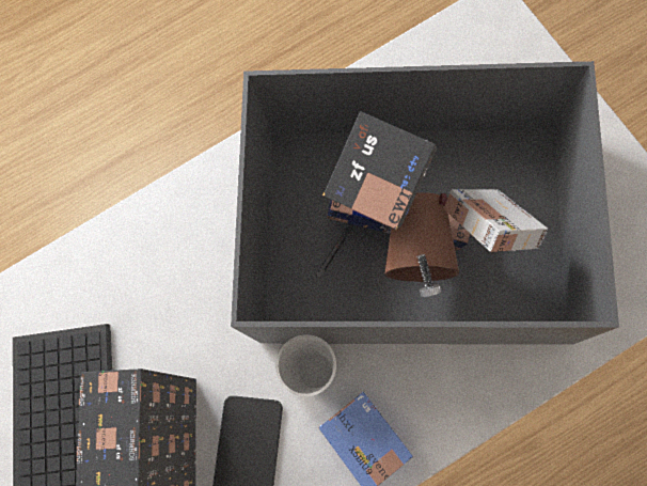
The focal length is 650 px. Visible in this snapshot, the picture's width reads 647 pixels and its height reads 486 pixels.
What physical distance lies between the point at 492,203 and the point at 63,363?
0.58 m

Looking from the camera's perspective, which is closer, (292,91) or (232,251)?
(292,91)

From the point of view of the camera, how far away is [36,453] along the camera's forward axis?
830 millimetres

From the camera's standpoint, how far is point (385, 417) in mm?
817

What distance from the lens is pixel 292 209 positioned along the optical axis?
895 mm

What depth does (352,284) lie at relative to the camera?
0.86m

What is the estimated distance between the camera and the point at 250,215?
0.77m

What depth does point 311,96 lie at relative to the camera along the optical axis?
81.4 cm

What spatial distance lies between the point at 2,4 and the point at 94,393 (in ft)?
5.89

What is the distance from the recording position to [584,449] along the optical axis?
5.075 ft

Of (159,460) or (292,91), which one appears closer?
(159,460)

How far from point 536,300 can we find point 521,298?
1.9cm

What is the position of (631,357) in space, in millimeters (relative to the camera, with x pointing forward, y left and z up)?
(1590, -760, -282)

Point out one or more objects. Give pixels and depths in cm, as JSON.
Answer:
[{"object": "phone", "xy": [246, 464], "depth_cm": 81.1}, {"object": "box", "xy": [380, 170], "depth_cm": 68.5}, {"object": "cup", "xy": [423, 239], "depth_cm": 74.0}, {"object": "pencil", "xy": [334, 250], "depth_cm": 86.7}]

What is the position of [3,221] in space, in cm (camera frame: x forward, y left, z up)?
(184.3, 89.4, 6.0)

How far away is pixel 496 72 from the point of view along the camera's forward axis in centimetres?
74.6

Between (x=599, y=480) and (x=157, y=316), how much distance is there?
1.19m
